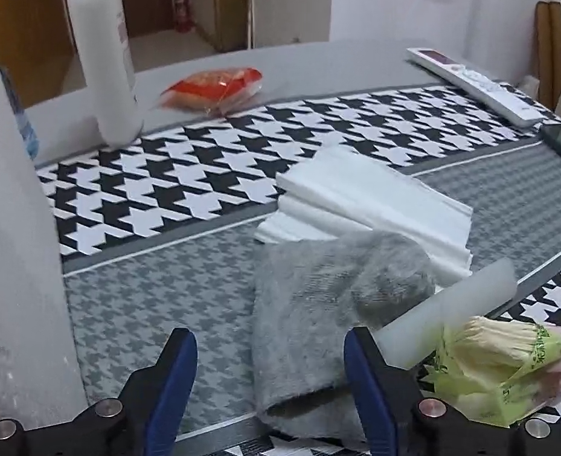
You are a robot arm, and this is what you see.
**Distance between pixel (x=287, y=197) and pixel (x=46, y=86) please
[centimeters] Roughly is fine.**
around 233 centimeters

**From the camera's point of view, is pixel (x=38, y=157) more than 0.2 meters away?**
yes

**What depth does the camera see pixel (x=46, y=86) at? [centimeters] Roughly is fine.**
around 184 centimeters

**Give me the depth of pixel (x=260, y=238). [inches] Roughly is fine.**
around 8 inches

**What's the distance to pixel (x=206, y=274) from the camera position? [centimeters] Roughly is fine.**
around 18 centimeters

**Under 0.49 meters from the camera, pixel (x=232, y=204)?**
yes

